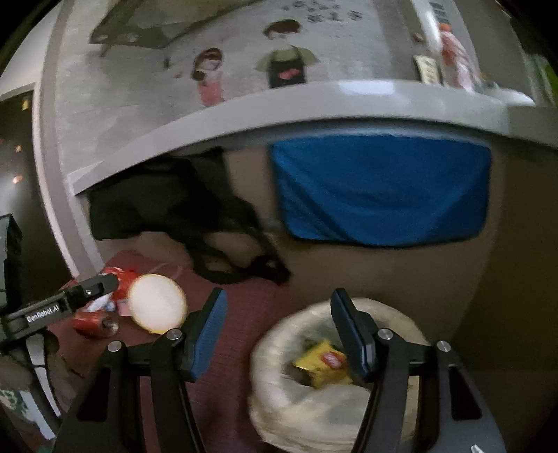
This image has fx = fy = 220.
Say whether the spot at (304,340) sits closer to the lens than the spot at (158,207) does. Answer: yes
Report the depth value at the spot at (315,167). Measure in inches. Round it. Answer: The distance from the camera to the spot at (315,167) is 12 in.
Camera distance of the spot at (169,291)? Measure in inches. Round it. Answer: Looking through the camera, the spot at (169,291) is about 13 in away.
